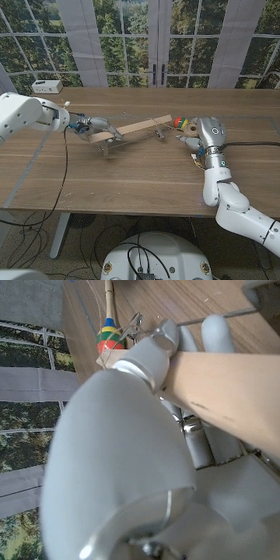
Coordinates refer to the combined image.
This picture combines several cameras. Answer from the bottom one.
From where the picture was taken, pixel 88,364 is about 64.3 cm away.
Along the camera's viewing axis, pixel 75,348 is 76.8 cm out.
A string stretched from pixel 47,389 to pixel 26,497 would measure 36.4 cm.
Pixel 11,539 is at a depth of 41.4 cm.
The camera's distance to pixel 47,389 comes out to 70.4 cm.
Between pixel 26,497 and pixel 122,303, the one lying at greater depth is pixel 26,497.
A string stretched from pixel 75,348 to pixel 57,292 would measure 29.5 cm.
The z-distance from the camera to pixel 57,292 is 86.7 cm.
